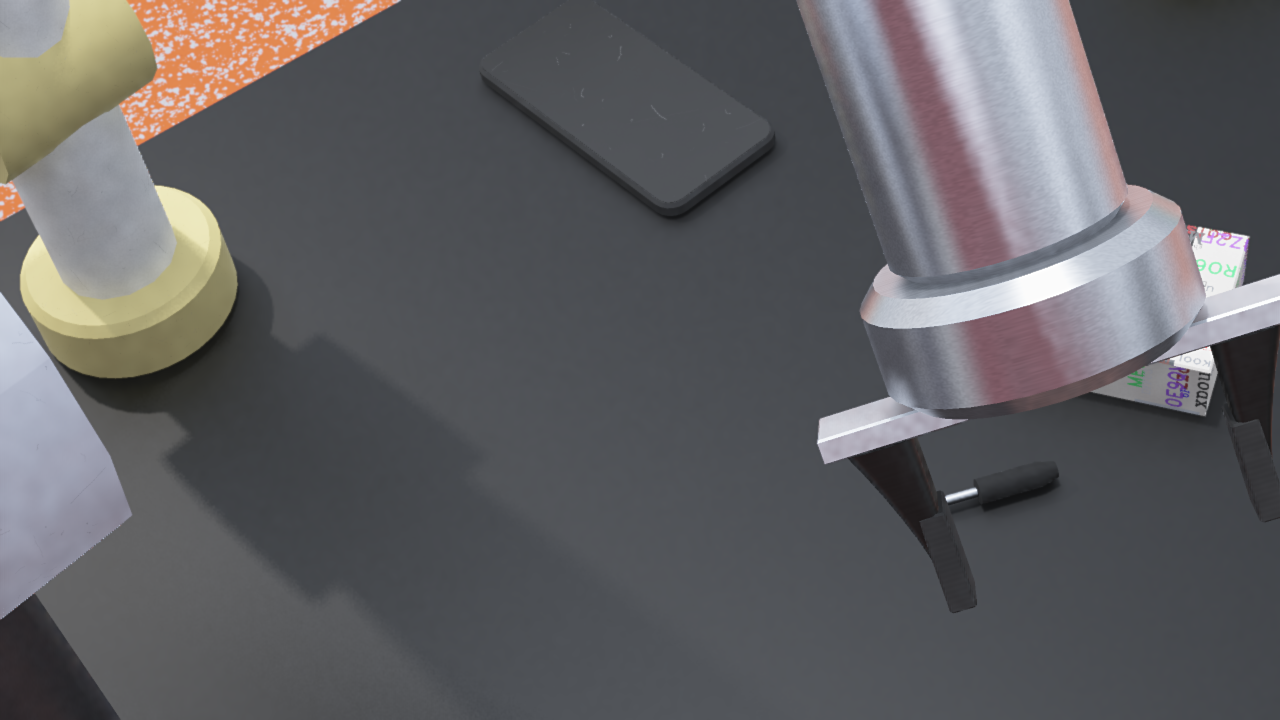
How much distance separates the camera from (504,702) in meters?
0.823

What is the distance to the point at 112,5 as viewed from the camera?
845 millimetres

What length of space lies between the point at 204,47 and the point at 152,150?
1.426 m

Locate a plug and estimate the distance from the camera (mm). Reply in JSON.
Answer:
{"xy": [1008, 482], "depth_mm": 846}

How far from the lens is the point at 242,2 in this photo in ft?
8.083

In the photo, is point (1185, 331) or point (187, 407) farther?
point (187, 407)

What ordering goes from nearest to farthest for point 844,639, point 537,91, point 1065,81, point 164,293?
point 1065,81, point 844,639, point 164,293, point 537,91

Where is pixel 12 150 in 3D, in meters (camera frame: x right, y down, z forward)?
(-0.242, -0.081, 0.836)

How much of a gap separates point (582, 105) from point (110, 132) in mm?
231

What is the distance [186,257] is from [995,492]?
0.363 meters

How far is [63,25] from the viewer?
835 millimetres

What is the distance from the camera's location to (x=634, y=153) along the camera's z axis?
988 millimetres

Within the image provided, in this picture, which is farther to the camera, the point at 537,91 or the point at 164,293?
the point at 537,91

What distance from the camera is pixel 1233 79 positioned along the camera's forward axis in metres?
0.981

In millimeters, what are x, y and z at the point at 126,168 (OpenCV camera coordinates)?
(-212, -79, 897)

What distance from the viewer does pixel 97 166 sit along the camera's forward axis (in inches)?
34.71

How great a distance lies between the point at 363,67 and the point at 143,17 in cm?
149.3

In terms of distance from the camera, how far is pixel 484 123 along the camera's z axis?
40.34 inches
